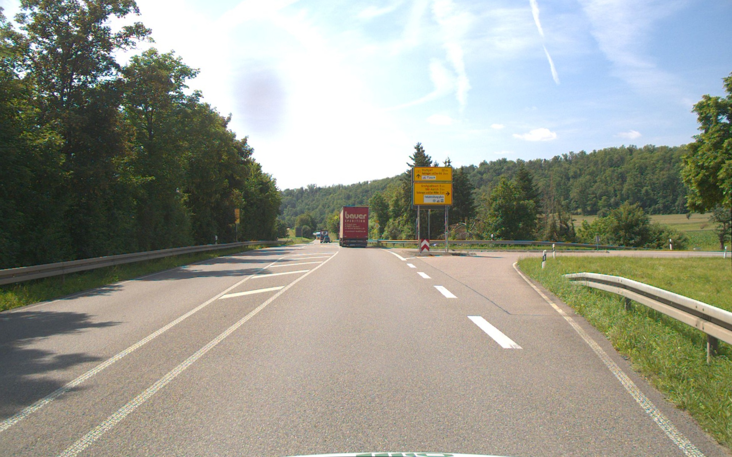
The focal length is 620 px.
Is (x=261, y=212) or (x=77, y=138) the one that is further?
(x=261, y=212)

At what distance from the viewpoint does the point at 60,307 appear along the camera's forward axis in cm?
1303

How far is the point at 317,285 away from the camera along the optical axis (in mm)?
16444

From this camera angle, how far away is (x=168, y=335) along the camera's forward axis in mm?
8734

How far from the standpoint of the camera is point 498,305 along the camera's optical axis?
12.4 metres

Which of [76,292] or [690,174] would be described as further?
[690,174]

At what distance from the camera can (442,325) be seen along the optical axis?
32.1ft

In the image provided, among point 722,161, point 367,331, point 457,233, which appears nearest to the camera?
point 367,331

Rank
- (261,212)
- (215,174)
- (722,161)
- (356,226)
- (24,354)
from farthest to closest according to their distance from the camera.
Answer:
(261,212) → (356,226) → (215,174) → (722,161) → (24,354)

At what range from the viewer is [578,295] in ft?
41.2

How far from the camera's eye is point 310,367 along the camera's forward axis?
6.65 m

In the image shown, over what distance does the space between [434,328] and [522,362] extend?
8.08ft

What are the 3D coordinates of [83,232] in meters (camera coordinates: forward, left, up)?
(22.97, 10.76, -0.28)

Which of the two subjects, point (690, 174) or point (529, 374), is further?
point (690, 174)

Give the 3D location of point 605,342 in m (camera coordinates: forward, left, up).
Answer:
(8.43, -3.20, -1.53)

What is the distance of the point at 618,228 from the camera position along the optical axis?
241ft

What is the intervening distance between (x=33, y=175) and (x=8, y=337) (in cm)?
1206

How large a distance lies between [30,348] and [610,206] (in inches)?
2845

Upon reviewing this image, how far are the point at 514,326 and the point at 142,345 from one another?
553cm

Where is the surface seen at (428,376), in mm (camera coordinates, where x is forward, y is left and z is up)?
(6545, -603, -1532)

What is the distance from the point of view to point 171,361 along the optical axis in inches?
276

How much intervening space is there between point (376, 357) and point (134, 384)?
105 inches

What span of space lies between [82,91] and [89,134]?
8.56 feet
